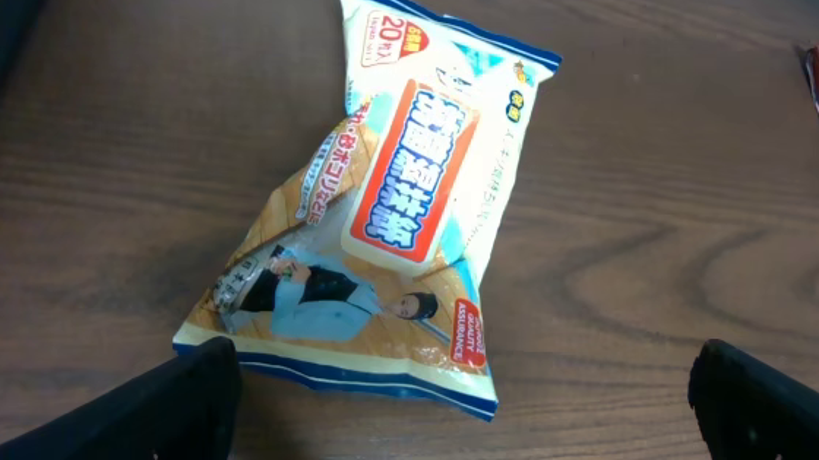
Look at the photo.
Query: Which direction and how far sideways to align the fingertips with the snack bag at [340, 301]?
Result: Left: 0.052 meters.
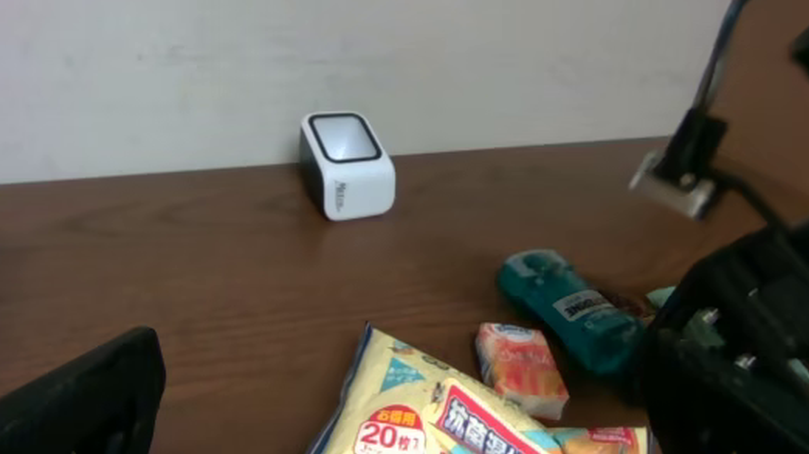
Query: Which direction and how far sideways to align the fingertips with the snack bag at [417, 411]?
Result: Right: 0.011 meters.
